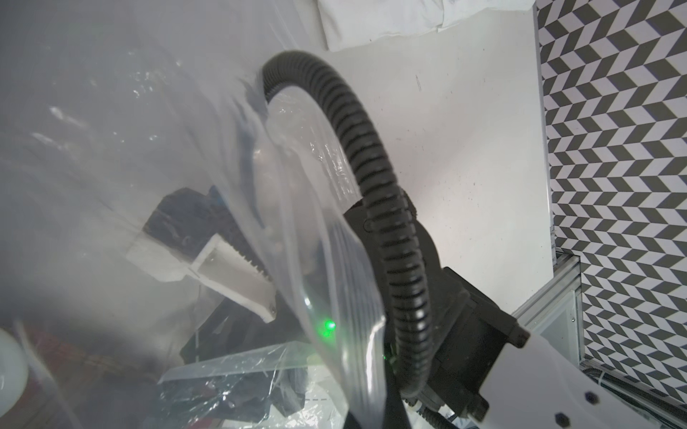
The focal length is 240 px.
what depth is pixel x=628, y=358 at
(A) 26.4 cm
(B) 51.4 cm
(B) 51.4 cm
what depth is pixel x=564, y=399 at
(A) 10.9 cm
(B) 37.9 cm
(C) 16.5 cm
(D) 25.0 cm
(A) 10.9 cm
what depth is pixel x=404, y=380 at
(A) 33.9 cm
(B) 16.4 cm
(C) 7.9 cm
(C) 7.9 cm
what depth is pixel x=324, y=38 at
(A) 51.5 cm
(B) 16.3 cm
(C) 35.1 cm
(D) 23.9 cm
(D) 23.9 cm
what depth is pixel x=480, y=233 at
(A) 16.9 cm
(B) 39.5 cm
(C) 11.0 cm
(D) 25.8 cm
(B) 39.5 cm
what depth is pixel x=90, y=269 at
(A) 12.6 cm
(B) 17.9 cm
(B) 17.9 cm
